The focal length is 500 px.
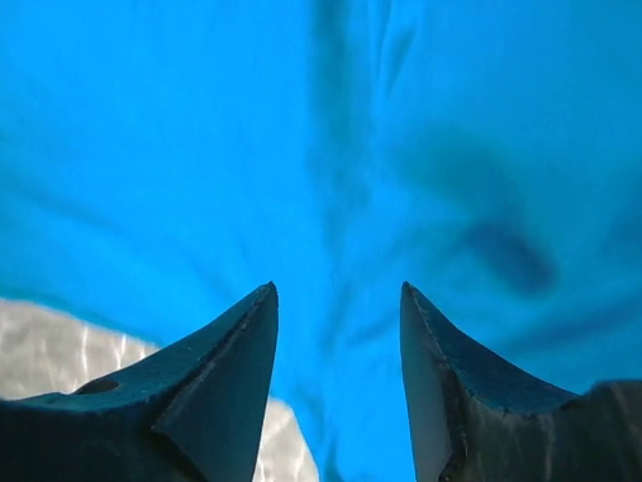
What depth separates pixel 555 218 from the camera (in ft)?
0.572

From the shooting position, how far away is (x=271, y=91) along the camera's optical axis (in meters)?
0.201

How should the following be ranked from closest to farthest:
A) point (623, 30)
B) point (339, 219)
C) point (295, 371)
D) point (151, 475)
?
1. point (151, 475)
2. point (623, 30)
3. point (339, 219)
4. point (295, 371)

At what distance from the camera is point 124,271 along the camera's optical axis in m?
0.283

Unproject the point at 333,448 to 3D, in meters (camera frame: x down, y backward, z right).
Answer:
(0.114, -0.273, 0.007)

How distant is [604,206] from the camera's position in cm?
16.6

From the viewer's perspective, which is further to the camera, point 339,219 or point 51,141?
point 51,141

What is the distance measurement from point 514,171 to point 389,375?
0.376 feet

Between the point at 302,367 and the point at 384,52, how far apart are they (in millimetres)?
159

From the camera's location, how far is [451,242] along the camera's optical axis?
195 millimetres

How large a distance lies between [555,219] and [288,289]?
124 mm

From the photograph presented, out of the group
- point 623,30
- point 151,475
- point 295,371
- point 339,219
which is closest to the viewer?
point 151,475

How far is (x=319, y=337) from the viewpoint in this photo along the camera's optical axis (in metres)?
0.244

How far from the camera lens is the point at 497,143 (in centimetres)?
17.3

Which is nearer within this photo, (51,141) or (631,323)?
(631,323)

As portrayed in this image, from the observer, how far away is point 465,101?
17.2cm

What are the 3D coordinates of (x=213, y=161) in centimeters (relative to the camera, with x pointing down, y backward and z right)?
(-3.6, -22.7, -4.8)

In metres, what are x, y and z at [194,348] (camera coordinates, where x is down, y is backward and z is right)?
(0.021, -0.097, -0.024)

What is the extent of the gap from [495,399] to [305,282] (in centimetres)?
17.0

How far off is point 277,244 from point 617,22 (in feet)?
0.513

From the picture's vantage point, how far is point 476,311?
20.3 centimetres

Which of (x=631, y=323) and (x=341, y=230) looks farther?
(x=341, y=230)

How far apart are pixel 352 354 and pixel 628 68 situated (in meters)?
0.164
